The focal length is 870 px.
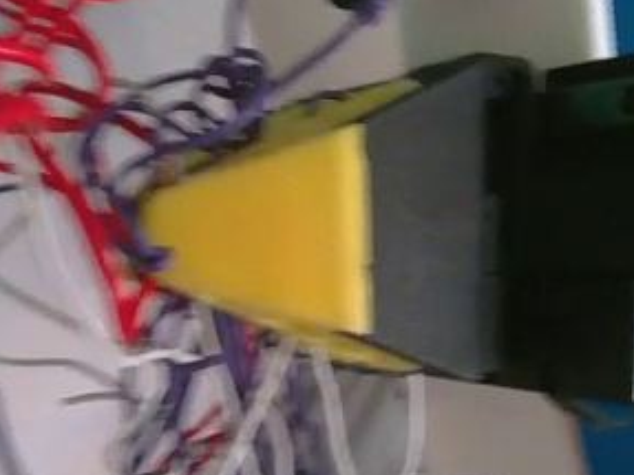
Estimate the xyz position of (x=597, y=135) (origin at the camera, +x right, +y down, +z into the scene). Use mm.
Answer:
(54, -19, 186)

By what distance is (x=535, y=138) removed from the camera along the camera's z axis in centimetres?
18.8

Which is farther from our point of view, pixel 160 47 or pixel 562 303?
pixel 160 47

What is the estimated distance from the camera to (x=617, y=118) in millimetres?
184

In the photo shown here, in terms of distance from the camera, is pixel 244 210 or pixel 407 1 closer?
pixel 244 210

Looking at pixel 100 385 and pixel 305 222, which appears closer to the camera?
pixel 305 222

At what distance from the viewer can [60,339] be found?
36.6 cm

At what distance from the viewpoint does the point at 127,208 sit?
0.148m

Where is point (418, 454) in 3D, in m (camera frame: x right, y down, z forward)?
(0.085, 0.183, 0.738)

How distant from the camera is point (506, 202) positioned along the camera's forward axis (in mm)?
181

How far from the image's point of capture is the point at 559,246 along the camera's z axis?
0.179m

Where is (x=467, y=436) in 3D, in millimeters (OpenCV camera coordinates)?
(124, 167, 741)

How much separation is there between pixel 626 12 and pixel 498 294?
0.482 meters

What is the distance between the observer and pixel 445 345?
0.548ft

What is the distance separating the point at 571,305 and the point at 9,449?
9.20 inches

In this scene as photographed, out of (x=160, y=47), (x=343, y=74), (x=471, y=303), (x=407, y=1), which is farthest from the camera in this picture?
(x=343, y=74)

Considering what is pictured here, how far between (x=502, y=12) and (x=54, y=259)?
0.229 metres

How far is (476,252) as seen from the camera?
0.567ft

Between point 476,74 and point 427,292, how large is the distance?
42mm

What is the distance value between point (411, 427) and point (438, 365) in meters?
0.589

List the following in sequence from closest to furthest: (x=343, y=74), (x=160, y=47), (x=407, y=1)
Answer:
(x=407, y=1)
(x=160, y=47)
(x=343, y=74)

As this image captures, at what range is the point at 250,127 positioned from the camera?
6.62 inches
